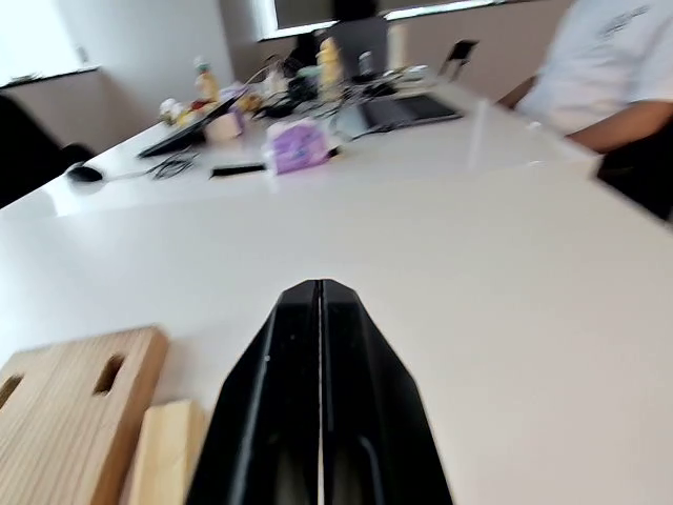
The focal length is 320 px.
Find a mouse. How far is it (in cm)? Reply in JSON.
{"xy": [80, 173], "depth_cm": 75.8}
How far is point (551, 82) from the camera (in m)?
0.940
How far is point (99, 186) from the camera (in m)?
0.725
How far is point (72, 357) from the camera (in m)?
0.274
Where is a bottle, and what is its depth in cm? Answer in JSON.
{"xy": [206, 83], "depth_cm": 121.5}
